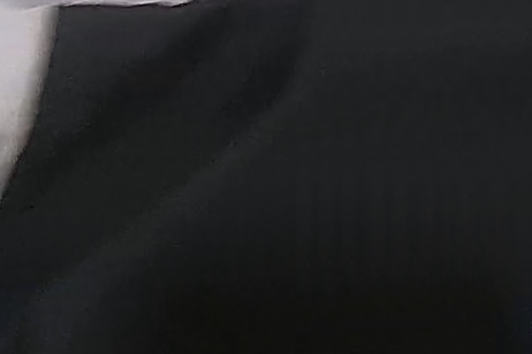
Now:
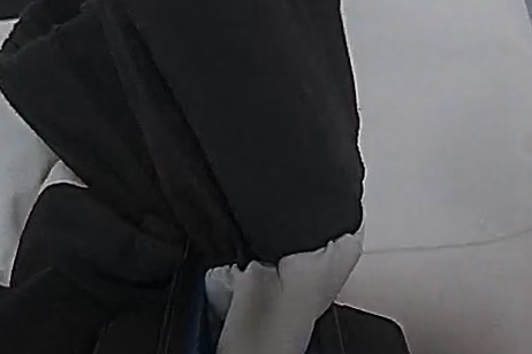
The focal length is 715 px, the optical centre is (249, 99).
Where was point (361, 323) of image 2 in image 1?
on the gripper
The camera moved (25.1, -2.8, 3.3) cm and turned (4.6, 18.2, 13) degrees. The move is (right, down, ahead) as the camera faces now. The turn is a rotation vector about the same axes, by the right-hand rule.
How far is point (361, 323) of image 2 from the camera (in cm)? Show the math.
Same point in image 1: it moves with the camera, so can't triangulate
Depth ≈ 9.5 cm
